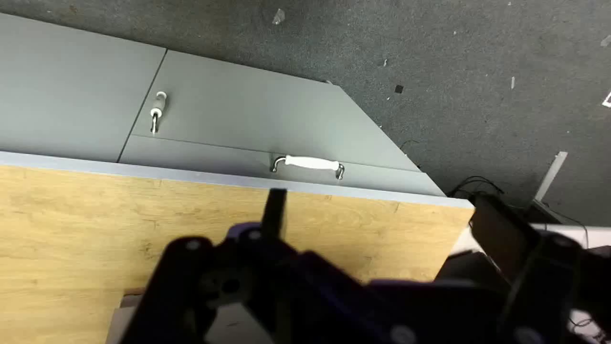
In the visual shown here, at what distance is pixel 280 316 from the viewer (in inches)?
3.94

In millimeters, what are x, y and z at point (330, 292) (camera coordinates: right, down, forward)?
(6, 28, 84)

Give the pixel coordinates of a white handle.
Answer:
(310, 163)

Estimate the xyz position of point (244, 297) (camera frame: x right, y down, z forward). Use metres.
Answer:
(-0.021, 0.041, 0.117)

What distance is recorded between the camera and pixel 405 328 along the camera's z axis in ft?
0.232

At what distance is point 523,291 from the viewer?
0.086 meters

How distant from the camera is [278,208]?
0.138m

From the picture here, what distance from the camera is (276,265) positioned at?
3.72 inches

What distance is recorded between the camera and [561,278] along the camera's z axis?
0.299 feet

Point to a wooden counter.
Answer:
(76, 215)

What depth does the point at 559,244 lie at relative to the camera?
0.379 ft

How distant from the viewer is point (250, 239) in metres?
0.113
